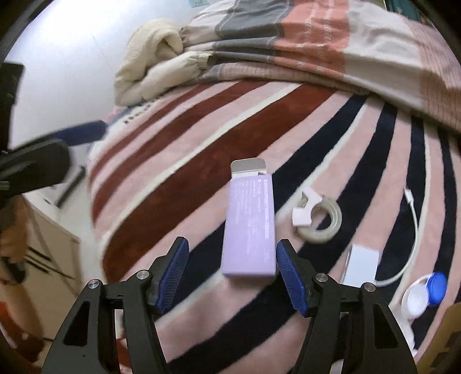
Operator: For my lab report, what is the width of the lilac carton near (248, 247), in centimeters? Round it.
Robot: 4 centimeters.
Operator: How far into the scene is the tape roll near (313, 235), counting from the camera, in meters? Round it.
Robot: 0.13 meters.
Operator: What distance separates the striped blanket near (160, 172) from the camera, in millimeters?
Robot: 236 millimeters.
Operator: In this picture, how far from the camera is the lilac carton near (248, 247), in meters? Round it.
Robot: 0.12 meters.
